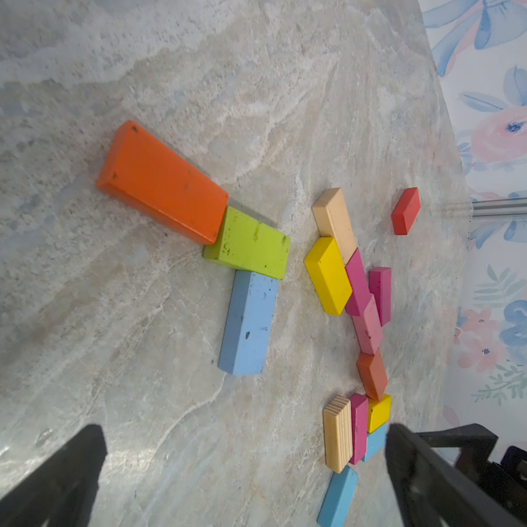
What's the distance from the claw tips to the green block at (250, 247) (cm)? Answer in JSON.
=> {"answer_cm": 10.1}
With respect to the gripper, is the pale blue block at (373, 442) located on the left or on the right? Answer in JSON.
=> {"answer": "right"}
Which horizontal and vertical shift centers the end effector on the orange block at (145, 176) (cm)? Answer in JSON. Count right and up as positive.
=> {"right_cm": -4.4, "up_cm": 6.3}
